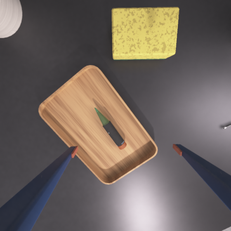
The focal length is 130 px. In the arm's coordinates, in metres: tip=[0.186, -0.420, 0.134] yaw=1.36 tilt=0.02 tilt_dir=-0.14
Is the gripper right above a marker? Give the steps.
Marker: at (111, 131)
Going straight down, the gripper lands at: (121, 121)
Gap right in the picture ≈ -0.017 m
Gap up in the picture ≈ -0.014 m
Picture right, in the arm's axes = (cos(yaw), sin(yaw)) = (cos(1.36), sin(1.36)) = (0.209, 0.978)
Picture up, in the arm's axes = (-sin(yaw), cos(yaw)) = (-0.978, 0.209)
Move = gap right × picture right + gap up × picture up = -0.017 × (0.209, 0.978) + (-0.014) × (-0.978, 0.209) = (0.010, -0.020) m
Goal = tip + move = (0.186, -0.420) + (0.010, -0.020) = (0.196, -0.440) m
Length of the move = √(0.010² + (-0.020)²) = 0.022 m
Lined up (within 0.02 m)? 0.022 ≥ 0.02, so no
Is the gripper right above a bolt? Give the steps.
Bolt: at (226, 126)
Going straight down, the gripper lands at: (121, 121)
Gap right in the picture ≈ 0.200 m
Gap up in the picture ≈ -0.014 m
Picture right, in the arm's axes = (cos(yaw), sin(yaw)) = (cos(1.36), sin(1.36)) = (0.209, 0.978)
Picture up, in the arm's axes = (-sin(yaw), cos(yaw)) = (-0.978, 0.209)
Move = gap right × picture right + gap up × picture up = 0.200 × (0.209, 0.978) + (-0.014) × (-0.978, 0.209) = (0.055, 0.193) m
Goal = tip + move = (0.186, -0.420) + (0.055, 0.193) = (0.241, -0.227) m
Length of the move = √(0.055² + 0.193²) = 0.201 m
Lined up (within 0.02 m)? 0.201 ≥ 0.02, so no
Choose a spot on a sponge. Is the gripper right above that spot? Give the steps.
Sponge: at (144, 32)
Going straight down, the gripper lands at: (121, 121)
Gap right in the picture ≈ 0.032 m
Gap up in the picture ≈ 0.135 m
Picture right, in the arm's axes = (cos(yaw), sin(yaw)) = (cos(1.36), sin(1.36)) = (0.209, 0.978)
Picture up, in the arm's axes = (-sin(yaw), cos(yaw)) = (-0.978, 0.209)
Move = gap right × picture right + gap up × picture up = 0.032 × (0.209, 0.978) + 0.135 × (-0.978, 0.209) = (-0.125, 0.060) m
Goal = tip + move = (0.186, -0.420) + (-0.125, 0.060) = (0.061, -0.360) m
Length of the move = √((-0.125)² + 0.060²) = 0.139 m
Lined up (within 0.02 m)? 0.139 ≥ 0.02, so no
